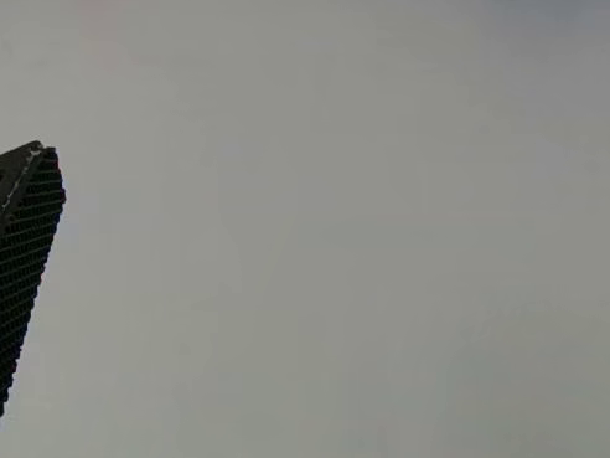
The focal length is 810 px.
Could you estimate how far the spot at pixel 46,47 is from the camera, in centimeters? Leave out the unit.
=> 45.5
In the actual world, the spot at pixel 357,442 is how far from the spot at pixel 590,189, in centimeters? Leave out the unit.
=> 16.1
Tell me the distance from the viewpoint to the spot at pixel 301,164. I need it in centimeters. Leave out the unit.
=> 36.2
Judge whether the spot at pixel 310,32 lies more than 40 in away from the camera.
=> No.
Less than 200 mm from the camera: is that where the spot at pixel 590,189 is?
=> No.
